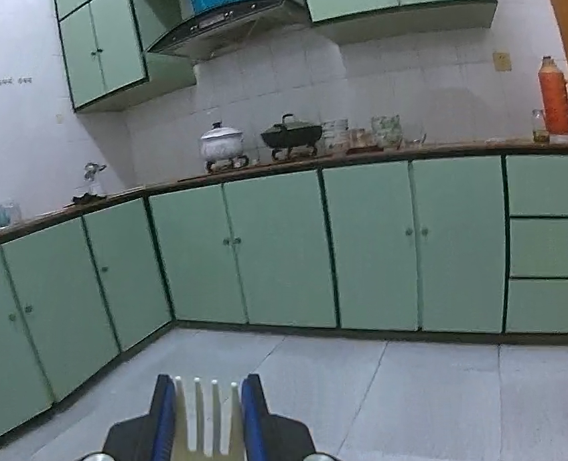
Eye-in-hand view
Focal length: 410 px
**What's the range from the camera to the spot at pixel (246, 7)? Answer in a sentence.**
The camera is separated from the spot at pixel (246, 7) by 166cm.

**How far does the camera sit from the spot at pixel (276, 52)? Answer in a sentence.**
The photo places the spot at pixel (276, 52) at a depth of 212cm.

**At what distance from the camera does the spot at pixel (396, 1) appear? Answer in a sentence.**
The camera is separated from the spot at pixel (396, 1) by 142cm.

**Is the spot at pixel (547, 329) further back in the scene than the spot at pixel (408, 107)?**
nope

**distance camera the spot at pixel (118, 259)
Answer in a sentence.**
The spot at pixel (118, 259) has a depth from the camera of 184cm.

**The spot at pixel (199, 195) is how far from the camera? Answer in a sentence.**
The photo places the spot at pixel (199, 195) at a depth of 190cm.

